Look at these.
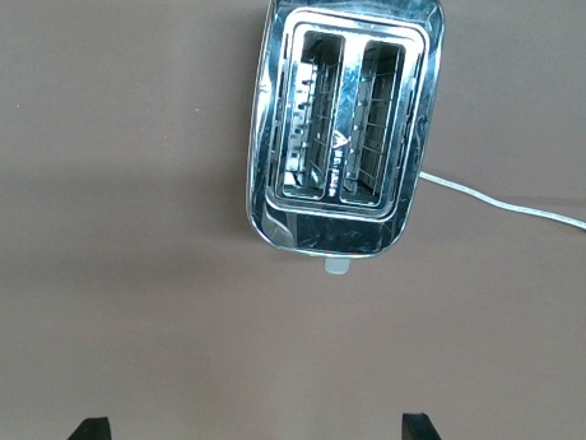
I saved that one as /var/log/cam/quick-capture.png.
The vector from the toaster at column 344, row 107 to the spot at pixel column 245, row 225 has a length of 10 inches.
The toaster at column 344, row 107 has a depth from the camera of 17 inches.
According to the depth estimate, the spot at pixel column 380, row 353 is 27 inches from the camera.
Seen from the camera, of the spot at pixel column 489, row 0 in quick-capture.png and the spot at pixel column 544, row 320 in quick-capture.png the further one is the spot at pixel column 544, row 320 in quick-capture.png.
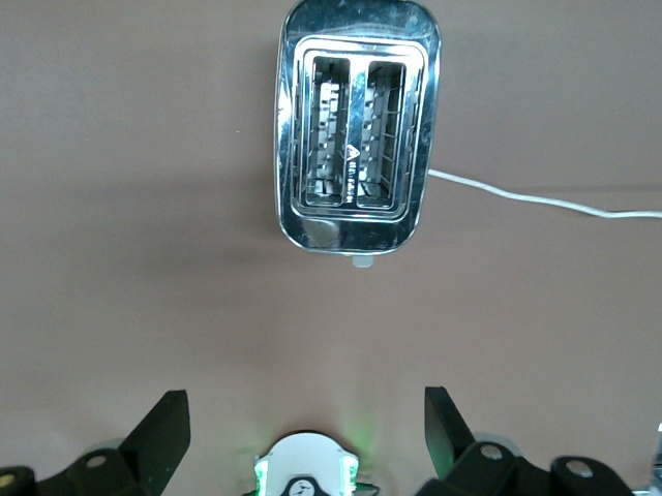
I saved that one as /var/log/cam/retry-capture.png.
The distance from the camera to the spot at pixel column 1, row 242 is 23 inches.
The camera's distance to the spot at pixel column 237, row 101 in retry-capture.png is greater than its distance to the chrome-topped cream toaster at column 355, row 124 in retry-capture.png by 6 inches.
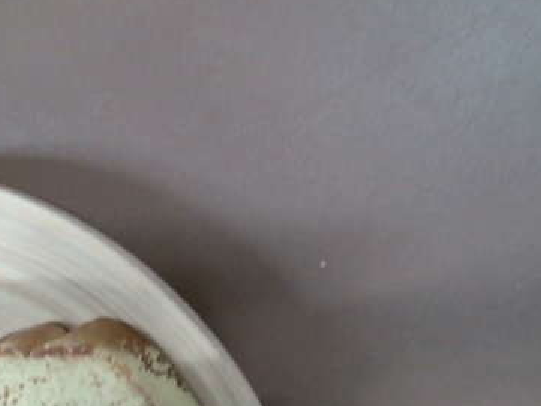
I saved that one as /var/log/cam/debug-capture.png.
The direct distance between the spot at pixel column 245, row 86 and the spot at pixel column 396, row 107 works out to 2 inches.
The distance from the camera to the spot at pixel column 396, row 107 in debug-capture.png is 8 inches.
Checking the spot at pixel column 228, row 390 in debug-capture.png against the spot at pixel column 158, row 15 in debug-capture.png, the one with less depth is the spot at pixel column 228, row 390 in debug-capture.png.
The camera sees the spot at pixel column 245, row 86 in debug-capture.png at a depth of 8 inches.
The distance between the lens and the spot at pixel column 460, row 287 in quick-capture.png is 26 inches.
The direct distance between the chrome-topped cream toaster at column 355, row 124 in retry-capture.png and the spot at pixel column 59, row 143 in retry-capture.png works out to 17 inches.
